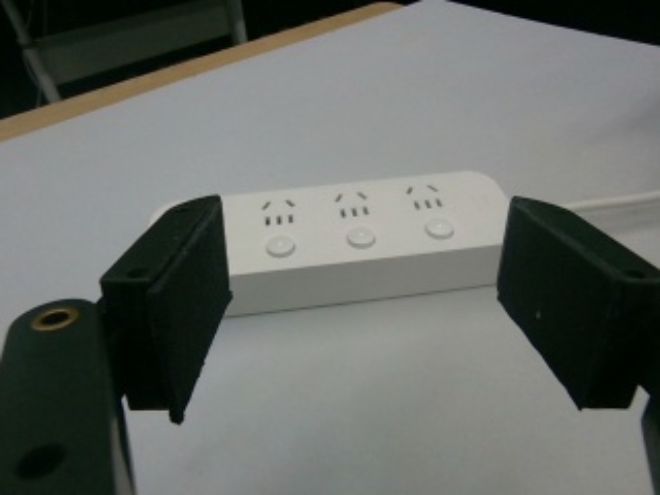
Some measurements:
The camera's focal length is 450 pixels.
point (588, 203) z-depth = 27.0 centimetres
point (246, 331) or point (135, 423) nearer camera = Point (135, 423)
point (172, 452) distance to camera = 18.9 centimetres
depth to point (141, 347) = 7.7 centimetres
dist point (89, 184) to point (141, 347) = 31.4 centimetres
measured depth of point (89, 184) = 34.4 centimetres
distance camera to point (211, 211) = 10.1 centimetres
